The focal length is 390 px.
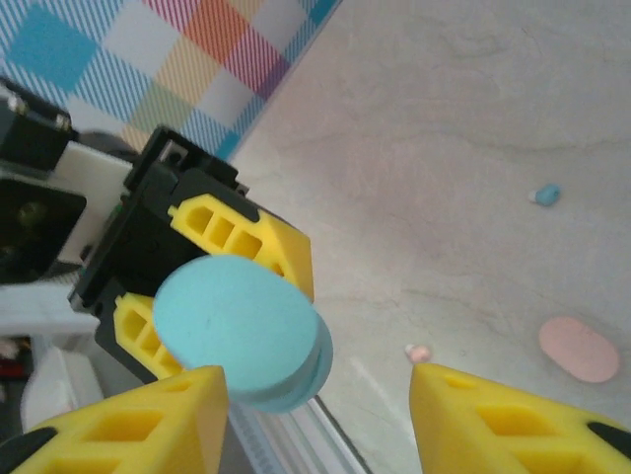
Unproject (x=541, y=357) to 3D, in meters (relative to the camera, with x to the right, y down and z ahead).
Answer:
(0.212, 0.109, 0.352)

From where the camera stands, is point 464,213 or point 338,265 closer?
point 464,213

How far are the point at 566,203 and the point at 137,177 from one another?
1.260ft

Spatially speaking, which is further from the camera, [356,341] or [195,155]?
[356,341]

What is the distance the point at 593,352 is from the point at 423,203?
0.733ft

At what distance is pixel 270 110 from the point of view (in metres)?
0.69

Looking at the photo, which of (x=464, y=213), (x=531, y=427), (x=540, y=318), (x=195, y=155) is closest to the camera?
(x=531, y=427)

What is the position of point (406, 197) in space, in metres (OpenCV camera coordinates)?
(0.119, -0.051, 0.480)

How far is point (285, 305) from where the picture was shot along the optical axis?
0.411 ft

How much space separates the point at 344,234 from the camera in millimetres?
520

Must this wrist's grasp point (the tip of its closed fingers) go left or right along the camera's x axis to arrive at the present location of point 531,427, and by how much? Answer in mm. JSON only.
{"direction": "right", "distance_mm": 38}

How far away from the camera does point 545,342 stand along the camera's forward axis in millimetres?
336

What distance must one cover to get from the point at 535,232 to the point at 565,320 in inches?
3.64

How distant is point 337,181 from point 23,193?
0.45 meters

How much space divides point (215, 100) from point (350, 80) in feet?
0.88

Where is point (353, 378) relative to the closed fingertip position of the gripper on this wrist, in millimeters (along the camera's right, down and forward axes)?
(49, 130, 362)

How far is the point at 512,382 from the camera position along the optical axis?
360 mm

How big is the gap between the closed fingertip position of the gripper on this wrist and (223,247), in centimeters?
7.7

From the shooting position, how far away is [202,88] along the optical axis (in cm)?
69.2

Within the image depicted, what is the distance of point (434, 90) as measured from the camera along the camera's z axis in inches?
19.69

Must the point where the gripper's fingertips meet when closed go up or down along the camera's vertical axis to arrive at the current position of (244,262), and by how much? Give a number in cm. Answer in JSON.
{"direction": "up", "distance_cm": 2.7}

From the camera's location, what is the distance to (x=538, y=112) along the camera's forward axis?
1.360ft

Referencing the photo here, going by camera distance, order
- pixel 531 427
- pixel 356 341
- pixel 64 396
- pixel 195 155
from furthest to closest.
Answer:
pixel 64 396, pixel 356 341, pixel 195 155, pixel 531 427

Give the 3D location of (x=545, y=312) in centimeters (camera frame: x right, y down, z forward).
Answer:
(22.0, 6.9, 36.0)

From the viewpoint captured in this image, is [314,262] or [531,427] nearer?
[531,427]

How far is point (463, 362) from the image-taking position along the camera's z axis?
0.39 m

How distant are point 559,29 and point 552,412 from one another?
0.51 metres
